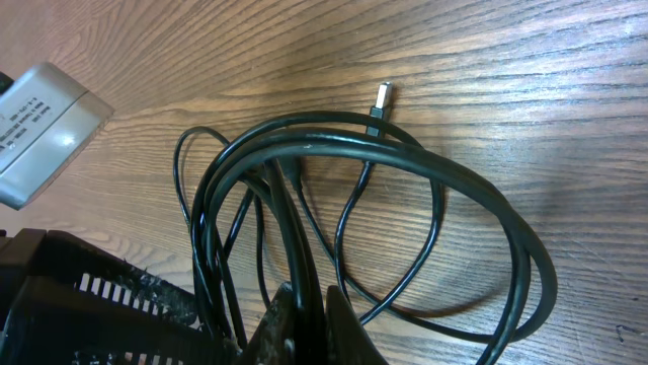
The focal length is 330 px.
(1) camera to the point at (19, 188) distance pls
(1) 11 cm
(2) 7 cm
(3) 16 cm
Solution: (1)
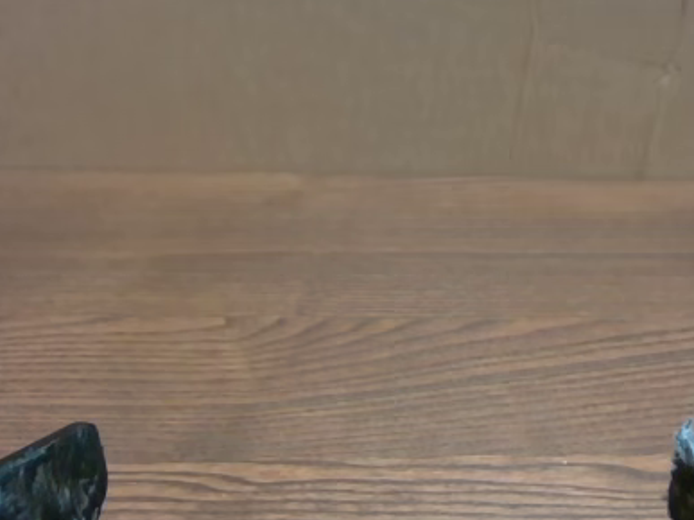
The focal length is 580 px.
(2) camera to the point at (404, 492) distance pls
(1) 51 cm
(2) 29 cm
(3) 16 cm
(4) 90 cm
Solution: (2)
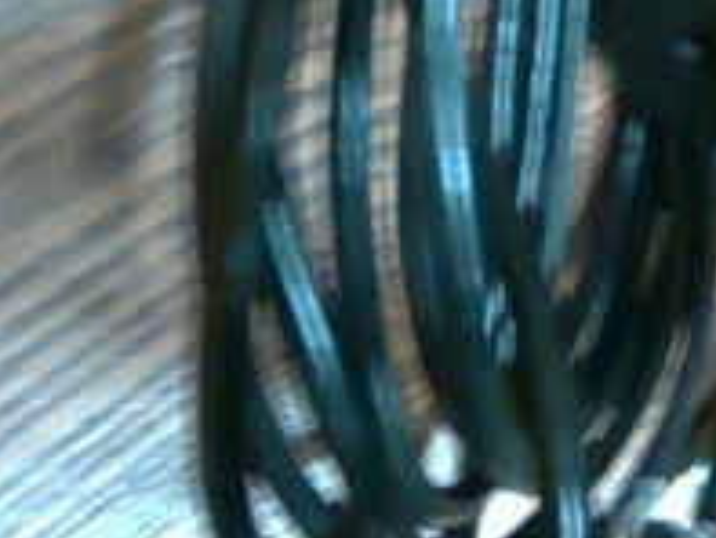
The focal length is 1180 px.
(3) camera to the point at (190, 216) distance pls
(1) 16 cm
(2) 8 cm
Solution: (1)
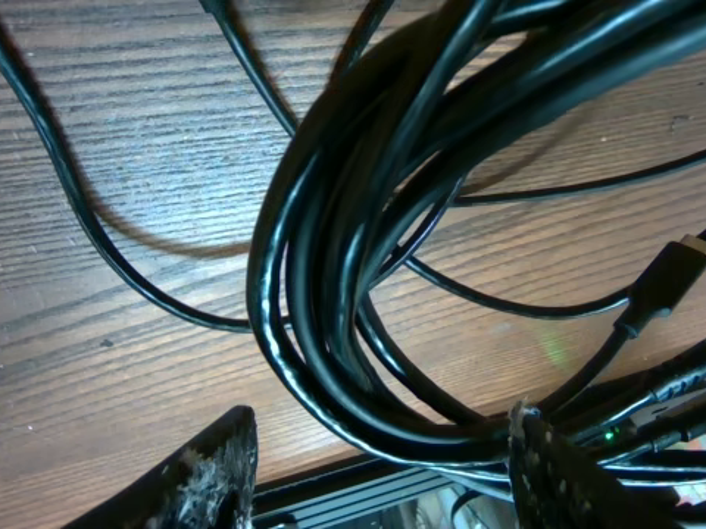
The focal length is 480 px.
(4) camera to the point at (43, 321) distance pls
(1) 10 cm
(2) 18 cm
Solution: (2)
